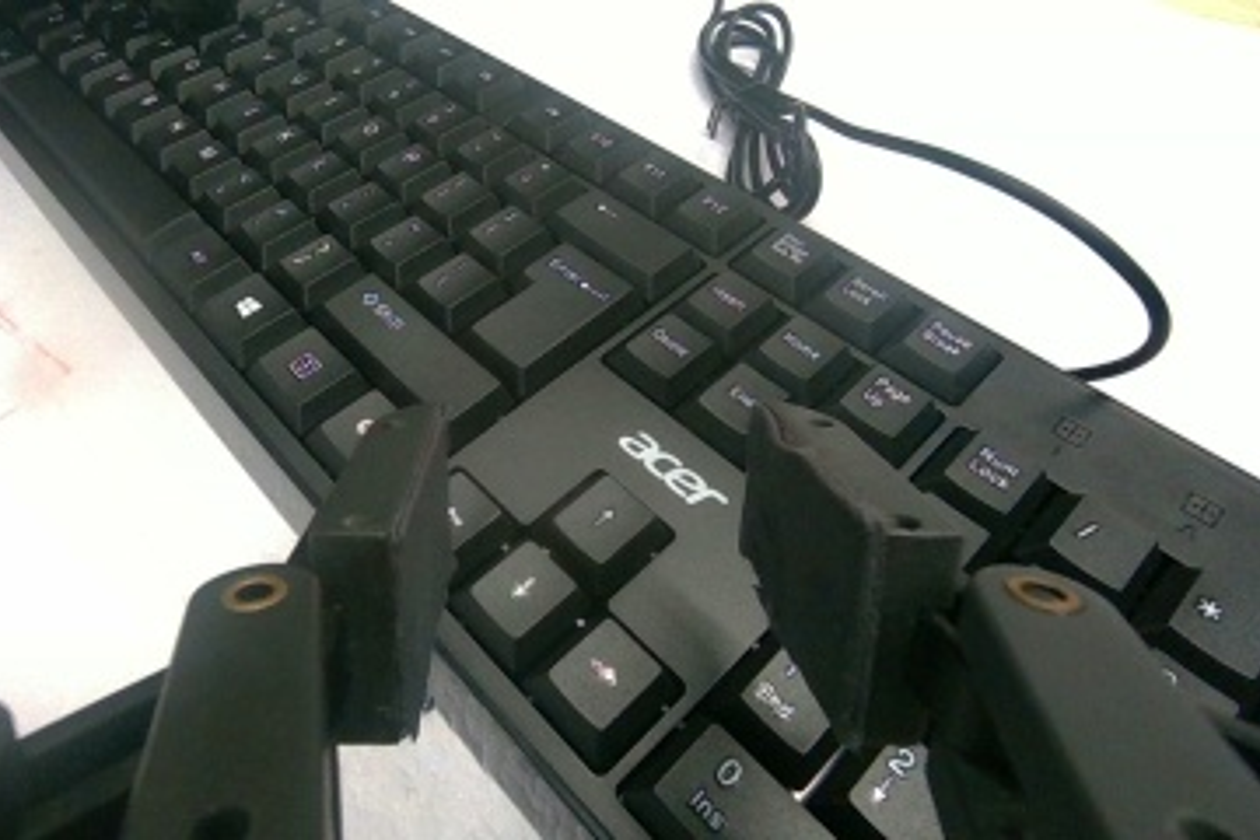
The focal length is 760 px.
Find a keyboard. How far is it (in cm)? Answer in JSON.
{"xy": [393, 236], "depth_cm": 18.0}
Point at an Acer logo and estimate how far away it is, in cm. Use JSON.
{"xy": [663, 463], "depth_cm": 14.3}
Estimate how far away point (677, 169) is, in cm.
19.1
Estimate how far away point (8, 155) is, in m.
0.24
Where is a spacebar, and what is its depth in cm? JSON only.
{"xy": [120, 183], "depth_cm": 20.1}
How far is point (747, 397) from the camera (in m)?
0.15
